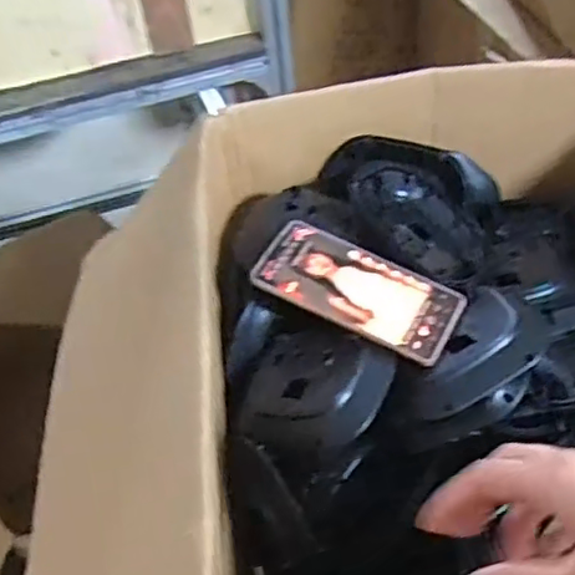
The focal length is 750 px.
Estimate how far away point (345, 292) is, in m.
0.610
